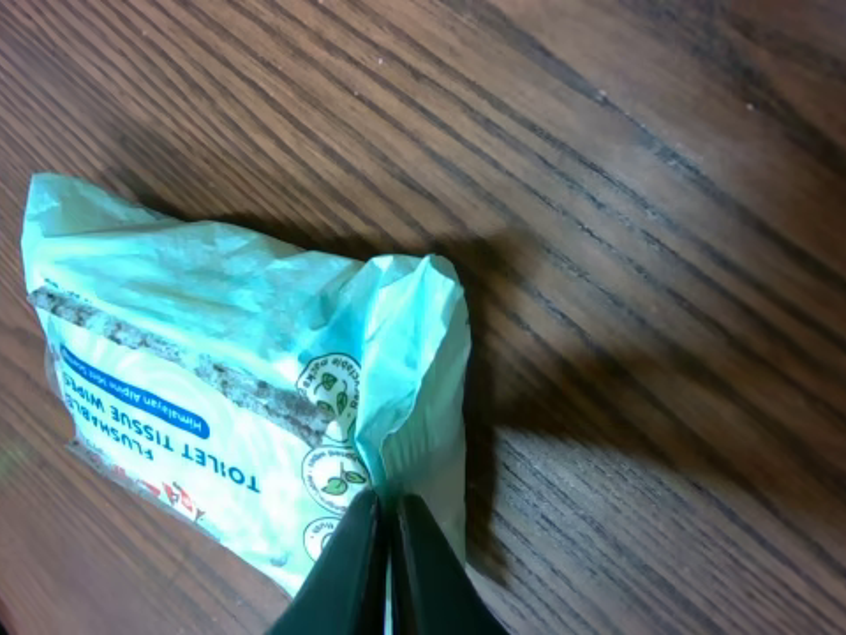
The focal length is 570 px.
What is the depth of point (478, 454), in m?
0.114
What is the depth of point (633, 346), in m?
0.092
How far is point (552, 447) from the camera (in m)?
0.105
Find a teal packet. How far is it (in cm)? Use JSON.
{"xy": [258, 358], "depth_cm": 10.2}
